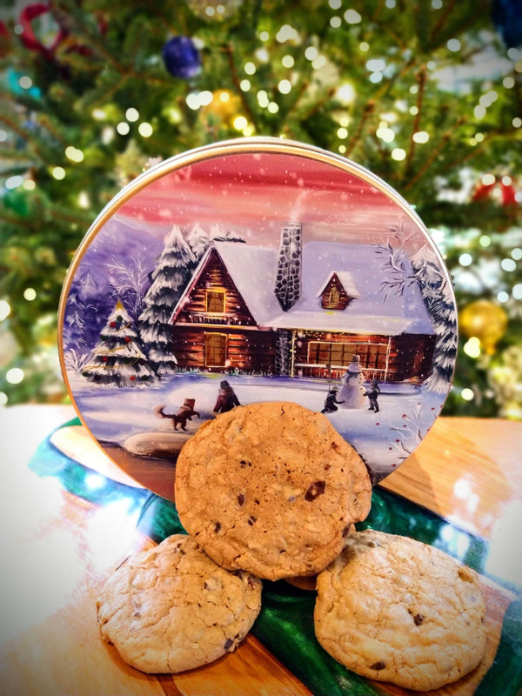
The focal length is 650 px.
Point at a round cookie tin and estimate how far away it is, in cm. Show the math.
Location: (257, 304)
Edges: (63, 315), (452, 294)
Span in the image = √((452 - 63)² + (315 - 294)²) = 390 px
Actual span ≈ 22.9 cm
Distance from the camera = focal length · actual span / span in the image = 650 · 22.9 / 390 = 38.2 cm
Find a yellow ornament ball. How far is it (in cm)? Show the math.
Location: (484, 323)
Edges: (471, 303), (497, 342)
Span in the image = √((497 - 471)² + (342 - 303)²) = 47 px
Actual span ≈ 5.5 cm
Distance from the camera = focal length · actual span / span in the image = 650 · 5.5 / 47 = 76.1 cm
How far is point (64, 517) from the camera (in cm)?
44.3
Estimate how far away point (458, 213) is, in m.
0.70
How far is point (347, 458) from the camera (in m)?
0.38
